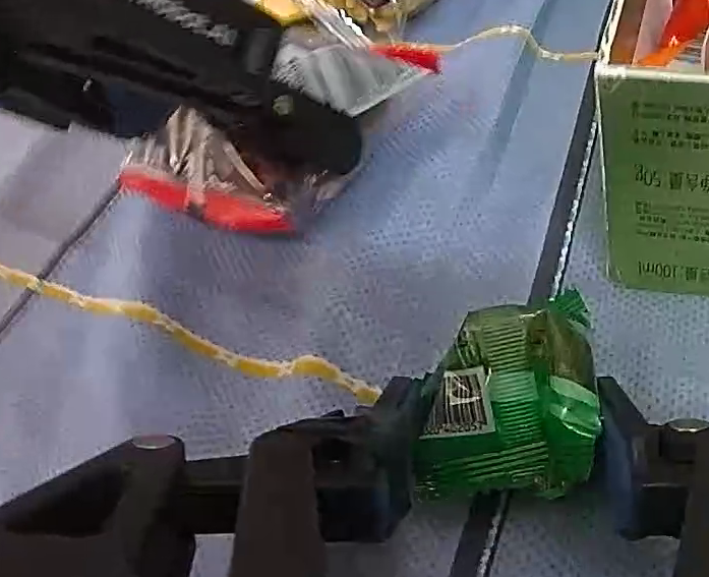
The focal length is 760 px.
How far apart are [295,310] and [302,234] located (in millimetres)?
30

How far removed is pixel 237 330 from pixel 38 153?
146 mm

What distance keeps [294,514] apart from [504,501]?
0.084m

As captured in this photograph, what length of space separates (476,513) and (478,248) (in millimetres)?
82

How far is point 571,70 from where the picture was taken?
255 millimetres

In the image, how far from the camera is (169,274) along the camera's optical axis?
0.227 meters

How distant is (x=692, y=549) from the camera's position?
65 mm

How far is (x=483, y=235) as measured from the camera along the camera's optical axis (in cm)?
21.1

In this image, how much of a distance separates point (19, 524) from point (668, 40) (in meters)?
0.207

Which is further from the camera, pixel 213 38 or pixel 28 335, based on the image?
pixel 28 335

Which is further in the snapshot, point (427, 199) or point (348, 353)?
point (427, 199)

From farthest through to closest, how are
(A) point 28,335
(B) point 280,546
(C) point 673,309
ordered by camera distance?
1. (A) point 28,335
2. (C) point 673,309
3. (B) point 280,546

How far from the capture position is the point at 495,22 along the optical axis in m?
0.286

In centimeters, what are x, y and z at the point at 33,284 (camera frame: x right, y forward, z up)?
(-10.7, 23.6, -0.1)

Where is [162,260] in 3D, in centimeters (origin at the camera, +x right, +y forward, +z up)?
(-6.0, 23.2, 0.8)

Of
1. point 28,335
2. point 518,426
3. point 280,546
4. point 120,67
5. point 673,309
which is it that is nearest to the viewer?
point 280,546

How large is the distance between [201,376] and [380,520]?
110mm

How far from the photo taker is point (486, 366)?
13.4cm

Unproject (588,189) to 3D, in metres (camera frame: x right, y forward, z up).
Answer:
(0.069, 0.215, 0.029)

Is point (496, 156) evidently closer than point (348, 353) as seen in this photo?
No

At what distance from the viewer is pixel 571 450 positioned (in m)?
0.118

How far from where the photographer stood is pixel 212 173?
208 millimetres

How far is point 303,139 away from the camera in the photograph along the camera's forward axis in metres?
0.183
